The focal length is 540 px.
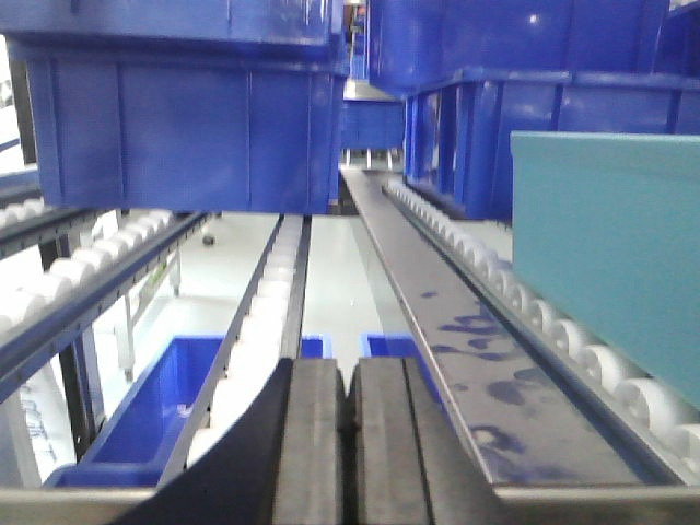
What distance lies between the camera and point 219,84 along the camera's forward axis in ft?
1.865

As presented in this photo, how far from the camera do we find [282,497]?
0.230ft

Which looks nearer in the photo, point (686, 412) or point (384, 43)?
point (686, 412)

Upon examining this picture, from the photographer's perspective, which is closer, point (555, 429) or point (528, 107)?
point (555, 429)

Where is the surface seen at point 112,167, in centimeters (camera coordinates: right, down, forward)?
(-24.5, -7.7, 59.2)

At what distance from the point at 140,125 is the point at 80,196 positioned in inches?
4.03

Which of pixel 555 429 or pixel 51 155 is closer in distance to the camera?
pixel 555 429

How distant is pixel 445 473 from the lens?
0.074m

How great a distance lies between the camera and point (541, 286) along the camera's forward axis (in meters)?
0.370

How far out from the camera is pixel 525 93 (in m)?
0.571

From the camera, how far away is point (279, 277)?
0.419 m

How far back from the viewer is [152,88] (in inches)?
22.42

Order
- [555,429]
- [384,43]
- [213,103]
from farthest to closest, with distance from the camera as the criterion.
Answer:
[384,43], [213,103], [555,429]

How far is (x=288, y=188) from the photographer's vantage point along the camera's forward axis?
60.4cm

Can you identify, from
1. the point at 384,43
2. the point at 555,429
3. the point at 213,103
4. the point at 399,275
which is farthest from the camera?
the point at 384,43

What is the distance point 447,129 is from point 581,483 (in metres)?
0.542

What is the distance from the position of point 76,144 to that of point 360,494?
0.593 m

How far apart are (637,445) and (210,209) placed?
0.495m

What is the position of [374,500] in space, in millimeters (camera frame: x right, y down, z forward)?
(5, 34, 70)

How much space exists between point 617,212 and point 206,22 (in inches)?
15.12

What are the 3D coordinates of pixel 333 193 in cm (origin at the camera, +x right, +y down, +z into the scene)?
(-0.4, -5.2, 61.8)

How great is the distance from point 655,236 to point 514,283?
15.2 centimetres

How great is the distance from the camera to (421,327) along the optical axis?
29.3cm
